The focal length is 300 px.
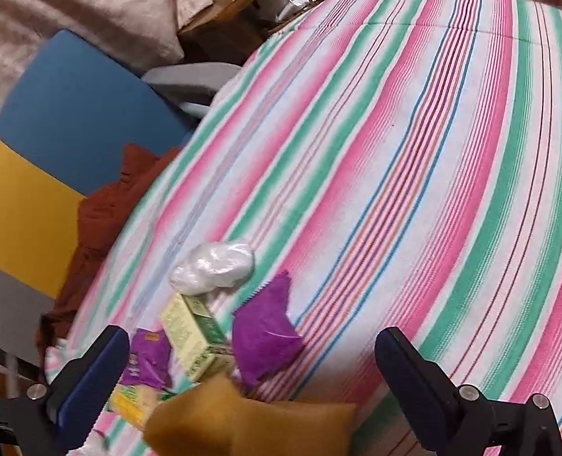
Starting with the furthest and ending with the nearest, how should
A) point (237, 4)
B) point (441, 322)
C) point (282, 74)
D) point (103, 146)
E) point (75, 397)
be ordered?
point (103, 146)
point (237, 4)
point (282, 74)
point (441, 322)
point (75, 397)

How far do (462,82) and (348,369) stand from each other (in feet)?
0.778

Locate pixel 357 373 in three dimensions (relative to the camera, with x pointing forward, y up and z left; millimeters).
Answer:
(157, -84, -47)

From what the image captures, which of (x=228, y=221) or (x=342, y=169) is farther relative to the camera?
(x=228, y=221)

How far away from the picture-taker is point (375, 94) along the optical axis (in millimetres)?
241

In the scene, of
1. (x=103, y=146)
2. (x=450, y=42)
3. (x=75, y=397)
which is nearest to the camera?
(x=75, y=397)

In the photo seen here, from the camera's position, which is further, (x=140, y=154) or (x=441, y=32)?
(x=140, y=154)

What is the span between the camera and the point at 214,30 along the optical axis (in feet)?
2.061

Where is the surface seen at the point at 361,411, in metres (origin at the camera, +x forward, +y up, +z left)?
(0.144, -0.104, -0.049)

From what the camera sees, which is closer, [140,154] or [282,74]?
[282,74]

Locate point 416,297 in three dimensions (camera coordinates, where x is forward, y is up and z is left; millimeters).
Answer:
(159, -40, -80)

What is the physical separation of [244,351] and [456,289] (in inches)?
5.31

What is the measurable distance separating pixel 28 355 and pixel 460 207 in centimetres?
134.0

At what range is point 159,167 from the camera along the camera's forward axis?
0.406 meters

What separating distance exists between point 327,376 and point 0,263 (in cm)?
103.1

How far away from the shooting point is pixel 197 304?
23.2 cm

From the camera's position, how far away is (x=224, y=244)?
0.227 meters

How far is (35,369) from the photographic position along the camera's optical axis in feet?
2.750

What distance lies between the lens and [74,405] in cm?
5.5

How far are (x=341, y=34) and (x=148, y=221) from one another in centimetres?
33.1

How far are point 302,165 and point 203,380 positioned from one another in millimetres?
189

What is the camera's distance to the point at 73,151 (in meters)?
0.677

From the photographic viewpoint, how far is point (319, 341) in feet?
0.589
